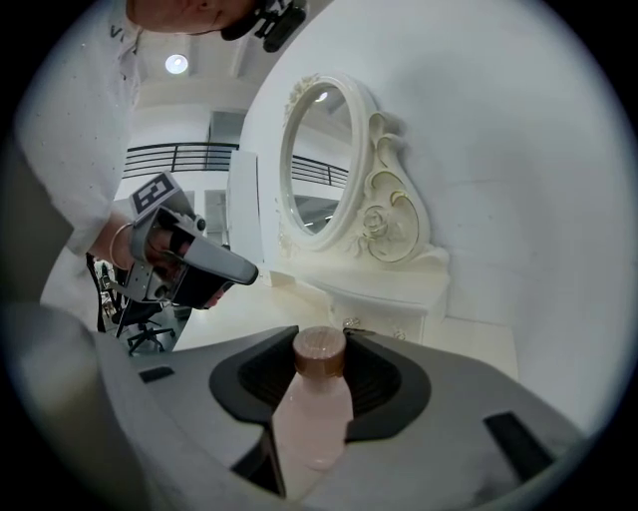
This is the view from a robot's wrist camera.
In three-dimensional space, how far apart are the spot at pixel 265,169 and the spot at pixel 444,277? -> 50.6 inches
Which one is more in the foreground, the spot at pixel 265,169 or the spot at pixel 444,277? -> the spot at pixel 444,277
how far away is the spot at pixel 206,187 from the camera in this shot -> 104.6 inches
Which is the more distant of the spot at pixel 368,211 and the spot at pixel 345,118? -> the spot at pixel 345,118
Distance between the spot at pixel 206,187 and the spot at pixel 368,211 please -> 146.7 inches
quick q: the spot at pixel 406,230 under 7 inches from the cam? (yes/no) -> no
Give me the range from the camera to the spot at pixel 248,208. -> 49.9 inches
